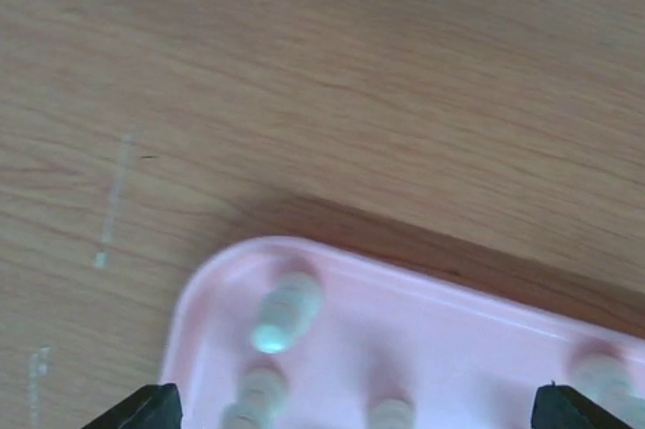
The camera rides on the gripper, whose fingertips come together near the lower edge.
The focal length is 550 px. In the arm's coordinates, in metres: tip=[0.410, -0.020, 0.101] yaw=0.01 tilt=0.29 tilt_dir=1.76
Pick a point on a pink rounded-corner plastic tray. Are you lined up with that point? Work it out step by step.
Pink rounded-corner plastic tray: at (466, 352)
Spot straight below the gripper: (372, 291)
Error right in the image ≈ 0.031 m
Error up in the image ≈ -0.020 m
Image right, in the arm's axes = (cos(yaw), sin(yaw)) = (cos(0.01), sin(0.01)) = (1.000, 0.010)
Image up, in the arm's axes = (-sin(yaw), cos(yaw)) = (-0.010, 1.000)
Move = error right × image right + error up × image up = 0.031 × (1.000, 0.010) + (-0.020) × (-0.010, 1.000) = (0.031, -0.020) m
Target = tip + move = (0.410, -0.020) + (0.031, -0.020) = (0.441, -0.040) m
Length of the move = √(0.031² + (-0.020)²) = 0.037 m
Lined up (within 0.02 m)? 0.037 ≥ 0.02, so no
